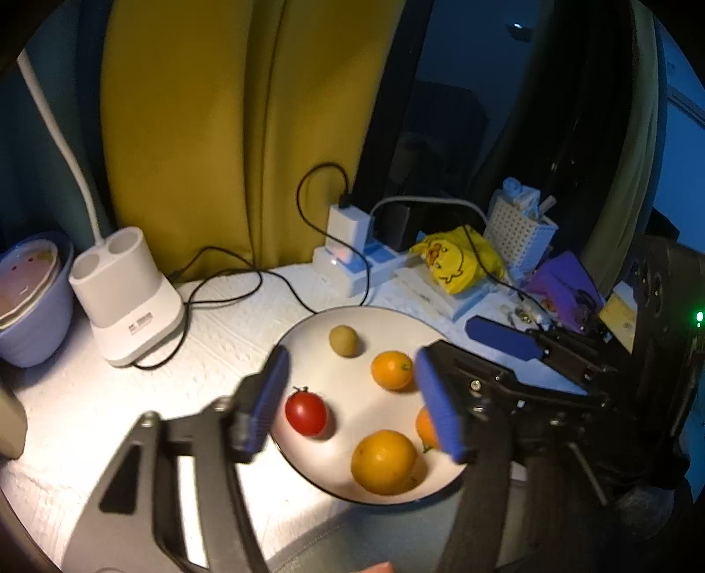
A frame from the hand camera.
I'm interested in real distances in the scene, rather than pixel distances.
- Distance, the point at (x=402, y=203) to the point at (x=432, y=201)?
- About 0.043 m
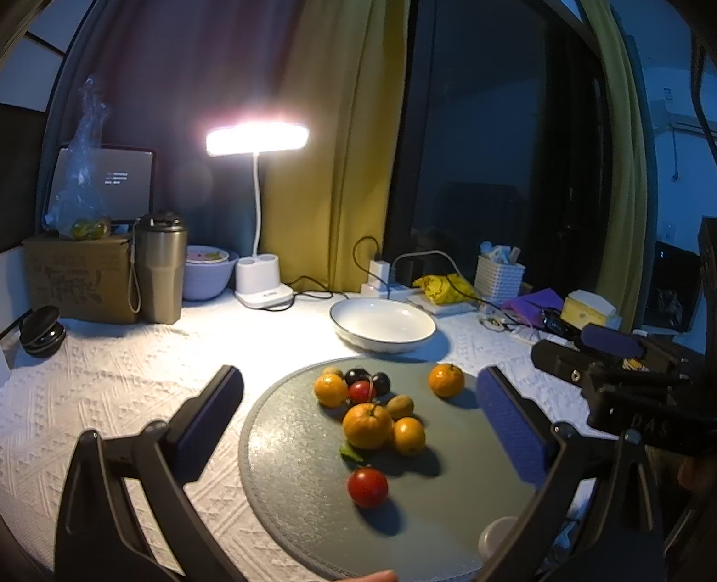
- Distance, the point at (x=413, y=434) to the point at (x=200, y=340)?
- About 0.307 m
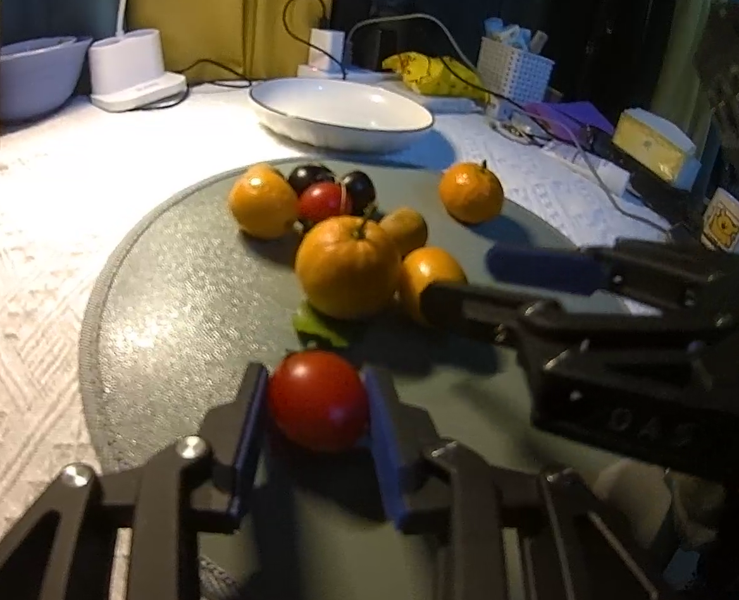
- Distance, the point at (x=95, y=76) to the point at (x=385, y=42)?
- About 0.384 m
